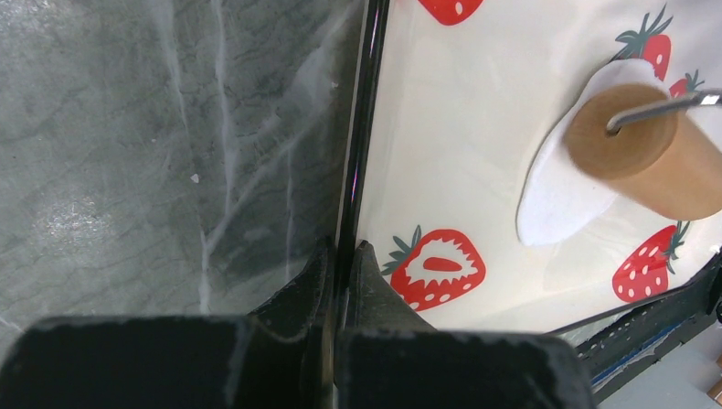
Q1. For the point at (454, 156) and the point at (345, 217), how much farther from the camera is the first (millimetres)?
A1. 24 mm.

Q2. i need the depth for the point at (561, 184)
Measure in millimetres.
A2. 196 mm.

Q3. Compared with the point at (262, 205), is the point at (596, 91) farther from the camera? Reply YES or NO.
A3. YES.

